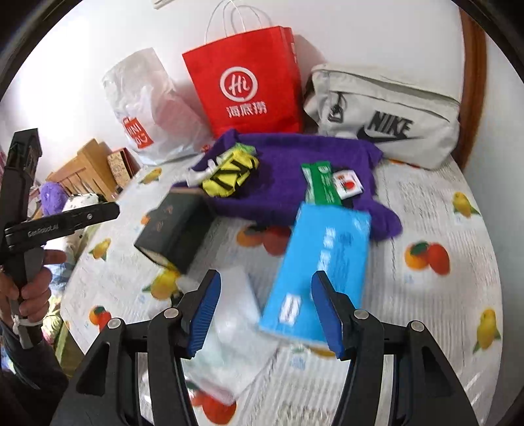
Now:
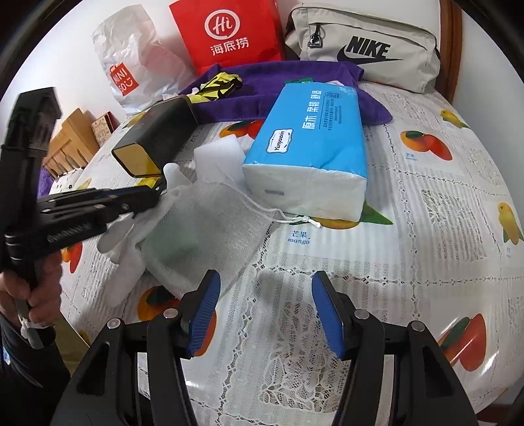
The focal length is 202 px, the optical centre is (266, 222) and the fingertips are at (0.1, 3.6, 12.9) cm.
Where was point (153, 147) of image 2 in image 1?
[174, 255]
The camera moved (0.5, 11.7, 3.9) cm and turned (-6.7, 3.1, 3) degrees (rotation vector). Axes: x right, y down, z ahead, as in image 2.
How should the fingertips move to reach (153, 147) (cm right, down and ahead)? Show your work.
In image 1: (174, 255)
Lens distortion: too large to triangulate
Depth ≈ 21.1 cm
Right of the camera ≈ -14.1 cm
Down from the camera ≈ -9.4 cm
From the fingertips = (right, down, depth) - fingertips = (-14.1, -9.4, 21.1) - (0.1, 3.6, 12.9) = (-14.2, -13.0, 8.2) cm
Is that point where the fingertips would close? no
